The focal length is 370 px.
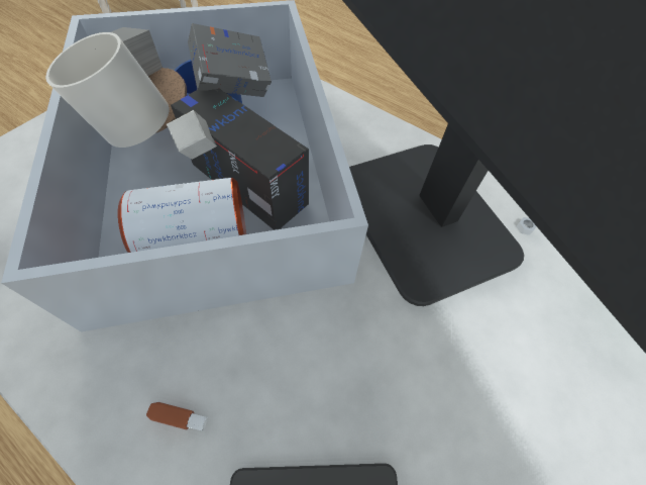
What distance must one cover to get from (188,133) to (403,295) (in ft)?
0.954

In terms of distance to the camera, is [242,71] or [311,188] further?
[311,188]

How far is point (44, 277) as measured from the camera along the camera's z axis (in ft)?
0.970

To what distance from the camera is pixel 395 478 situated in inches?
12.81

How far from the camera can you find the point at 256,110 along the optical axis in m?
0.581

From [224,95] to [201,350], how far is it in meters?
0.294

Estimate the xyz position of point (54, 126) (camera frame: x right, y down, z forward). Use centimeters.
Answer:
(-28.0, -12.0, 38.5)

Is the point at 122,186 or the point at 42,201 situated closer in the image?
the point at 42,201

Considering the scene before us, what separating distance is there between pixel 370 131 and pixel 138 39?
0.331 meters

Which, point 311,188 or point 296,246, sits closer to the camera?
point 296,246

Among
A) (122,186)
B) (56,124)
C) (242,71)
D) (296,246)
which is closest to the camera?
(296,246)

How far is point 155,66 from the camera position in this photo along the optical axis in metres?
0.486

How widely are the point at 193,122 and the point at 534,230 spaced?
1.429ft

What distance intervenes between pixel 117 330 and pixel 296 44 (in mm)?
429

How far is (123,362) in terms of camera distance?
14.86 inches

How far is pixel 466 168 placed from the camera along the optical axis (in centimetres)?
38.5

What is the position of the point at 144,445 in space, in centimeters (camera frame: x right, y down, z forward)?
(-16.4, 18.6, 34.0)

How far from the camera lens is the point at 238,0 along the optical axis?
6.953 ft

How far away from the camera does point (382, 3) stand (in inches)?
16.34

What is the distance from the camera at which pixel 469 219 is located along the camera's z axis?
18.68 inches

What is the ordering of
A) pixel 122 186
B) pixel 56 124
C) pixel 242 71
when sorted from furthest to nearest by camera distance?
pixel 122 186 → pixel 242 71 → pixel 56 124

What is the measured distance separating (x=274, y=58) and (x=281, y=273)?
1.289ft

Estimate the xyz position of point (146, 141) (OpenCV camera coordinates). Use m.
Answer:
(-0.256, -0.146, 0.538)
